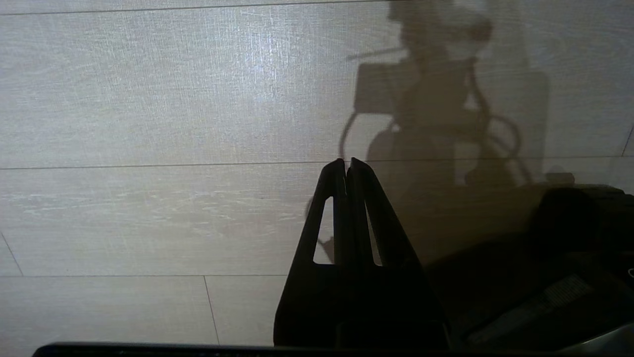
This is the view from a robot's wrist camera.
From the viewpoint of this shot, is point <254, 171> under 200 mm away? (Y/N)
N

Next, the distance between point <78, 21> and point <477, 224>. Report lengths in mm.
591 mm

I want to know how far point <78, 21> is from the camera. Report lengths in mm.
384 mm

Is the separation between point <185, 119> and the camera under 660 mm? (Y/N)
Y

